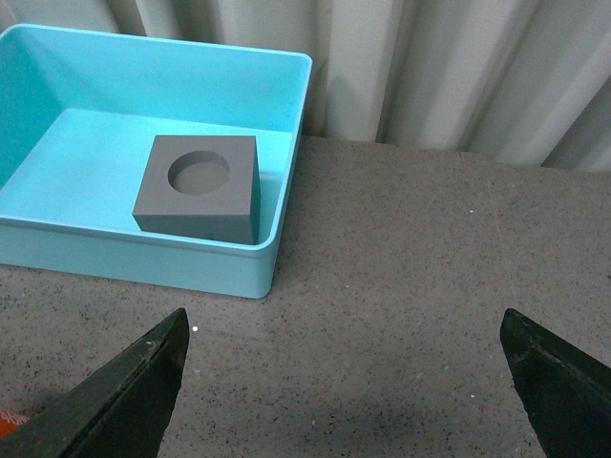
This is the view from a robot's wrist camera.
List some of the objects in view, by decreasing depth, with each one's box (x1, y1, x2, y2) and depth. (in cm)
light blue bin: [0, 25, 311, 298]; 46.4 cm
gray block: [133, 135, 260, 244]; 31.7 cm

